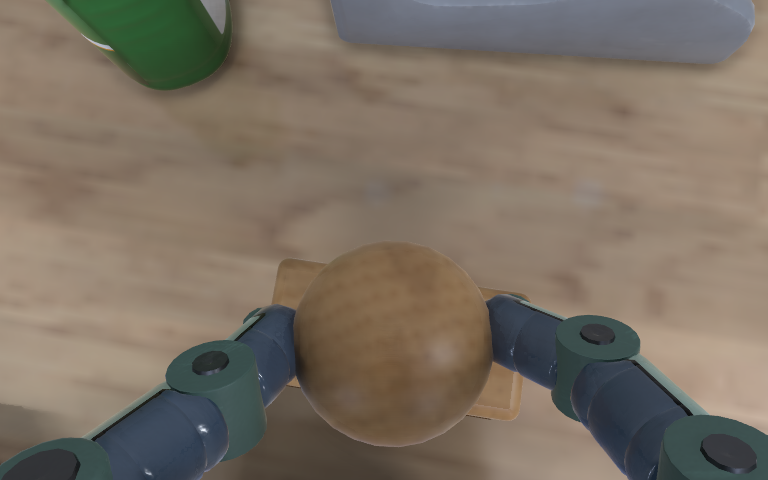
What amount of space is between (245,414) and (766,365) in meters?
0.204

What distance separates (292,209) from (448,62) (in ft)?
0.278

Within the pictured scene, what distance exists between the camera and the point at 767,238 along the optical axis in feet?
0.697

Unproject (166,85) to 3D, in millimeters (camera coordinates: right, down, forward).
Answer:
(-83, -59, 221)

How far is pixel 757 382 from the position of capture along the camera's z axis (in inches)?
8.05

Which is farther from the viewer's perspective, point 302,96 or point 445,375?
point 302,96

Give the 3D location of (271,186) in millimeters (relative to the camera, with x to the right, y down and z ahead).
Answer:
(-43, -21, 223)

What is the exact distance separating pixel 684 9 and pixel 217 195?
176mm

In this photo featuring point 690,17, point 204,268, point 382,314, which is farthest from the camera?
point 204,268

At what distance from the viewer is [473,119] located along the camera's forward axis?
224 millimetres

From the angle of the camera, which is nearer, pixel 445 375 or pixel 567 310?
pixel 445 375

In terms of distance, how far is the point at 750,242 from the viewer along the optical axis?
8.36 inches

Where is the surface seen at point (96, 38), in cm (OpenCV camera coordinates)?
(-9.2, -6.5, 18.5)

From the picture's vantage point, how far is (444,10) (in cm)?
20.0

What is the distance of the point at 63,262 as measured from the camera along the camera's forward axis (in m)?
0.221

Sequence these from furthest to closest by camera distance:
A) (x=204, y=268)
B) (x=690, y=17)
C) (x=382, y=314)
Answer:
(x=204, y=268), (x=690, y=17), (x=382, y=314)

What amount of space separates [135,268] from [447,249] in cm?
11.9

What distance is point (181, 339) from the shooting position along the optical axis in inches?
8.46

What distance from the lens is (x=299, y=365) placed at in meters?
0.082

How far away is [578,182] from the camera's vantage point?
21.8cm

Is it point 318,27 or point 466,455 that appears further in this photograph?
point 318,27

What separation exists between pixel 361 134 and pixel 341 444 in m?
0.116

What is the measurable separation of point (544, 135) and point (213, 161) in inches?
5.07
